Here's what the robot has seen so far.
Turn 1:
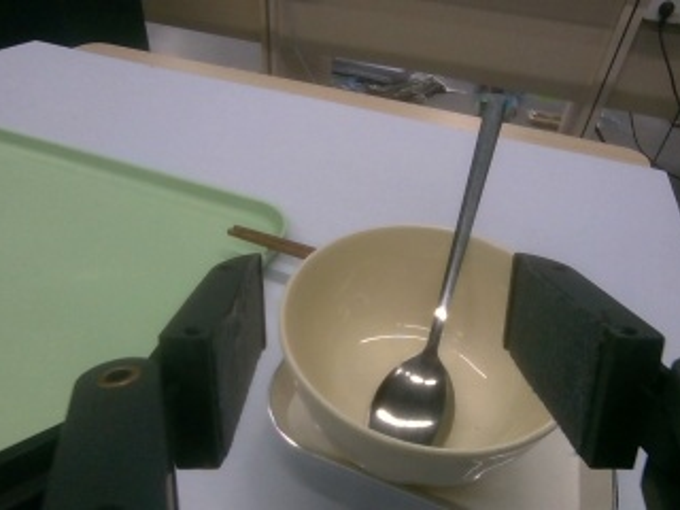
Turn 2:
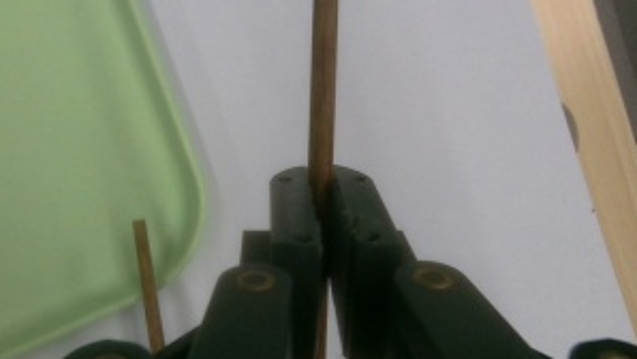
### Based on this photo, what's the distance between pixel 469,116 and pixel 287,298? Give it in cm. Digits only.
22.1

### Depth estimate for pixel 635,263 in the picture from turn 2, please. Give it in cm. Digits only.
35.8

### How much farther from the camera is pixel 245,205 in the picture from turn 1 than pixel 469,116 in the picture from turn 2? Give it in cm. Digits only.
8.3

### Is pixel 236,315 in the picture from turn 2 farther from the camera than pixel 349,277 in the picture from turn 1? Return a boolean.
false

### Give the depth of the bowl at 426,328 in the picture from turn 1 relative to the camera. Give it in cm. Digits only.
23.8

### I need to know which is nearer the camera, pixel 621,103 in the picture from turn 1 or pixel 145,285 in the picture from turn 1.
pixel 145,285 in the picture from turn 1

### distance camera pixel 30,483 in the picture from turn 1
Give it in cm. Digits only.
6.2

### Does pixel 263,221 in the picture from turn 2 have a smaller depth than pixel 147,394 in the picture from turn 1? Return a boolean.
false

